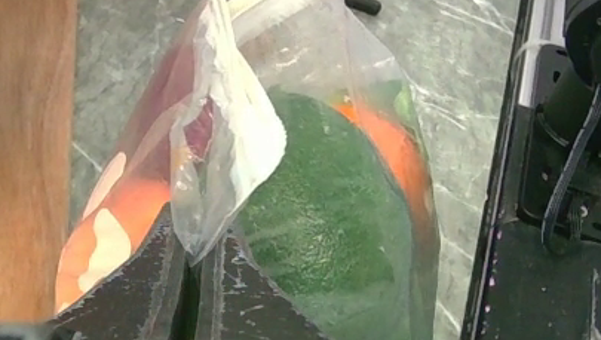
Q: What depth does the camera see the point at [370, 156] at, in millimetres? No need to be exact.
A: 205 millimetres.
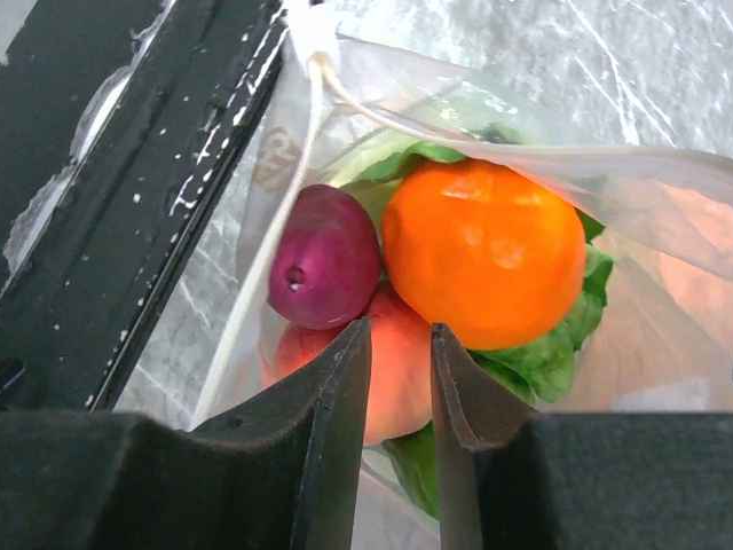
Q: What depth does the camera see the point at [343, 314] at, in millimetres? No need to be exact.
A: 188 millimetres.
